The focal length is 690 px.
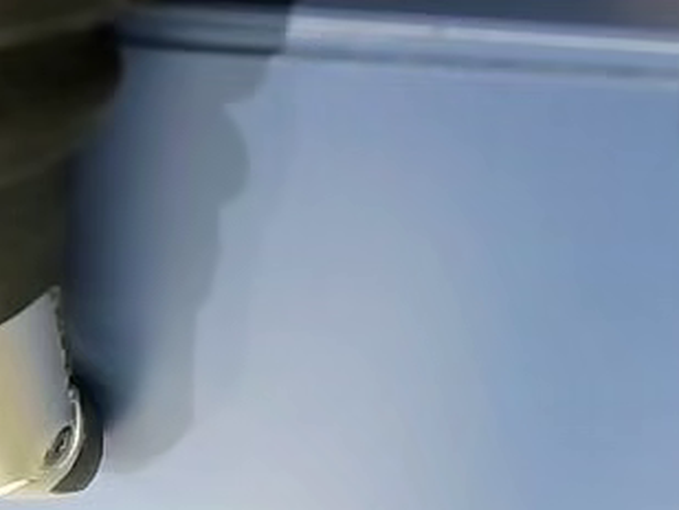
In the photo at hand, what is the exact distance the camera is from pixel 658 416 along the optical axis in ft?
0.312

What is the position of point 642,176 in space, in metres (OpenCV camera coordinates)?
(0.031, -0.008, 0.079)

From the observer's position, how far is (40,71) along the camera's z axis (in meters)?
0.064

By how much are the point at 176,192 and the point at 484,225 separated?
1.65 inches

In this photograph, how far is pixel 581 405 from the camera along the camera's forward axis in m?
0.096

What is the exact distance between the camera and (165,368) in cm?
10.9

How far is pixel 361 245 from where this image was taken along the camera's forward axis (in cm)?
9.8

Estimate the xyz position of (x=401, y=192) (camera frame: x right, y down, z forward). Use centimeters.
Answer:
(0.8, -0.8, 9.0)

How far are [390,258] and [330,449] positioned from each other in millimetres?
31

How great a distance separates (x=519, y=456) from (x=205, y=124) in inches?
2.48

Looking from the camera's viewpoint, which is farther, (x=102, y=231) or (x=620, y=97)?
(x=102, y=231)

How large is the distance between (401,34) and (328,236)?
0.099 feet

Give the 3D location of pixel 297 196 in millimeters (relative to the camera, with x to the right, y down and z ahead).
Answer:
(-6, -8, 96)

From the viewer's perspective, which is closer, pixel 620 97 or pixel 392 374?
pixel 620 97

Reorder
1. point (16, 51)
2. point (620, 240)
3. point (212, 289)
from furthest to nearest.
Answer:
point (212, 289), point (620, 240), point (16, 51)

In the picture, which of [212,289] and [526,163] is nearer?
[526,163]

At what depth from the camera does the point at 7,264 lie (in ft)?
0.238

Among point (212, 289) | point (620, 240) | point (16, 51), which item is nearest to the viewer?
point (16, 51)

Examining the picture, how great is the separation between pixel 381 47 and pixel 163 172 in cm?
3.4

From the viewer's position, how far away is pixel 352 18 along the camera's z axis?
83 mm

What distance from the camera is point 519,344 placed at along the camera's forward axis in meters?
0.091

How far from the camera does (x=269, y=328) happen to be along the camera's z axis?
10.7cm

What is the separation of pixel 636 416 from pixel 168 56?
0.245ft
